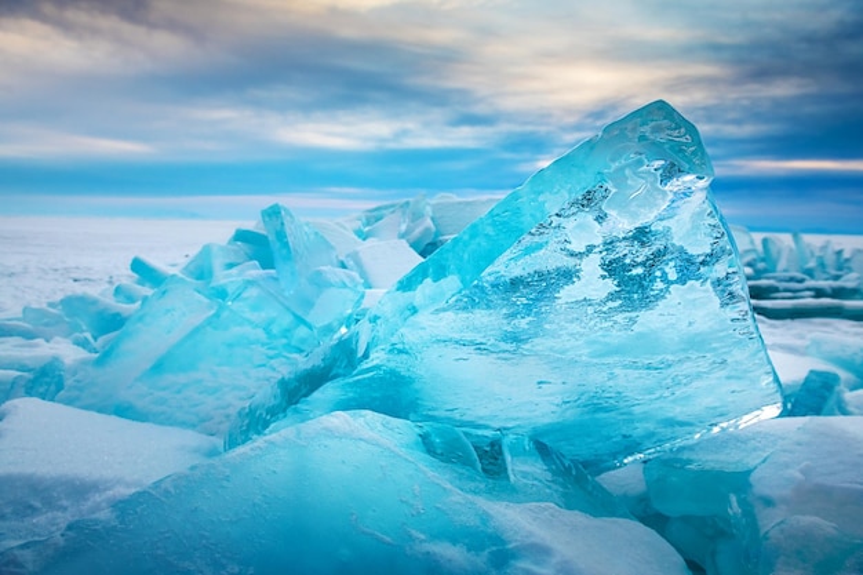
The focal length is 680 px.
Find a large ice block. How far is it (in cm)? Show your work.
Position in the image: (576, 309)
Opposite edges: (241, 425), (734, 255)
Size in the image = √((734 - 241)² + (425 - 255)²) = 521 px
Actual size ≈ 130.0 cm
Distance = focal length × actual size / size in the image = 680 × 130.0 / 521 = 169.7 cm
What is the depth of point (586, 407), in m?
1.840
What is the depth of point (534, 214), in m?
1.625
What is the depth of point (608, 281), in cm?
163.3
